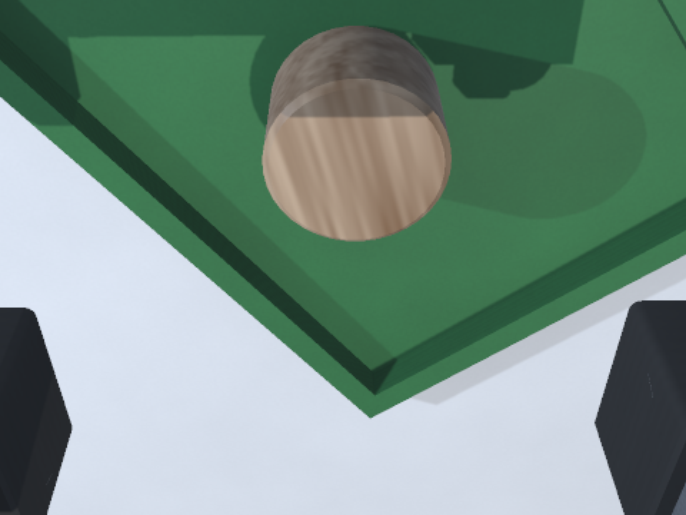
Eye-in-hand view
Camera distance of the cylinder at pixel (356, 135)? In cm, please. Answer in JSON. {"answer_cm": 14.4}
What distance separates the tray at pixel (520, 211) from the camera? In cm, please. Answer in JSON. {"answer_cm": 18.5}
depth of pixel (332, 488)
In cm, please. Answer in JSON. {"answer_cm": 25.2}
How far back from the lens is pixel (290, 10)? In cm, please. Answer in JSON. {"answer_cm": 15.6}
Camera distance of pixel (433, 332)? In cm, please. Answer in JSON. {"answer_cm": 20.8}
